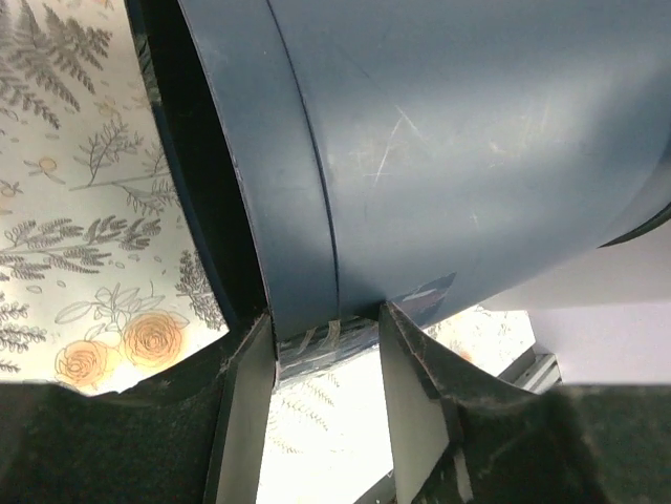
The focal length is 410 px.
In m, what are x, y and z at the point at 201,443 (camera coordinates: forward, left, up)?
(0.063, 0.021, -0.029)

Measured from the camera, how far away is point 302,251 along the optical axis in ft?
0.375

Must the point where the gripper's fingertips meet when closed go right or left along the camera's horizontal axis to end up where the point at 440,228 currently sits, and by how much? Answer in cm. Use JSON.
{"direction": "right", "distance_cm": 3.7}

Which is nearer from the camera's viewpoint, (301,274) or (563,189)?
(301,274)

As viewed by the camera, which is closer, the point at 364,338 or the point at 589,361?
the point at 364,338

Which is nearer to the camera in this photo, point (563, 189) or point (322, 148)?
point (322, 148)

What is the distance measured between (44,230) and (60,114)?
0.078 m

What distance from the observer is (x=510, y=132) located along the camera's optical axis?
12.8cm

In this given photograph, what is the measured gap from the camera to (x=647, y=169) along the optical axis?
0.162 metres

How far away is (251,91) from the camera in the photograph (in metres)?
0.100

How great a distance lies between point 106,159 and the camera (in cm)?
27.1

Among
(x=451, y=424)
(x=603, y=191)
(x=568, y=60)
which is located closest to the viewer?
(x=451, y=424)

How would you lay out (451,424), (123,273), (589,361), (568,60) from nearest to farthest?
(451,424)
(568,60)
(123,273)
(589,361)

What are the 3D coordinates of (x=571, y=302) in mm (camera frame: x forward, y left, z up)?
(502, -291, -56)

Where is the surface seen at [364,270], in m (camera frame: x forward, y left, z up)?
(0.126, -0.008, -0.004)

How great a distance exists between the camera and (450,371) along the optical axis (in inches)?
3.28

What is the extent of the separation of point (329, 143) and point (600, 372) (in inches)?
30.08

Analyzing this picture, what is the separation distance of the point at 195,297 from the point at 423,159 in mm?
223

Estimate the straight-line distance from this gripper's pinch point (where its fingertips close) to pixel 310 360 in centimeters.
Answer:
2.0

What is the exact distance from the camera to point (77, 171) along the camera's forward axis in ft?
0.842

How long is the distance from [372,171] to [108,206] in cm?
22.1

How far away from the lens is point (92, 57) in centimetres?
27.9

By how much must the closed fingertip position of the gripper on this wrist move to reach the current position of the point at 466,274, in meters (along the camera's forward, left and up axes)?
(0.004, -0.052, 0.012)

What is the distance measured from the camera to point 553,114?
13.2 centimetres

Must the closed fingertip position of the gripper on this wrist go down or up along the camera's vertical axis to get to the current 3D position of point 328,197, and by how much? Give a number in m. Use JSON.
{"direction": "up", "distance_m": 0.035}

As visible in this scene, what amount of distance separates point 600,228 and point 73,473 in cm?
20.0
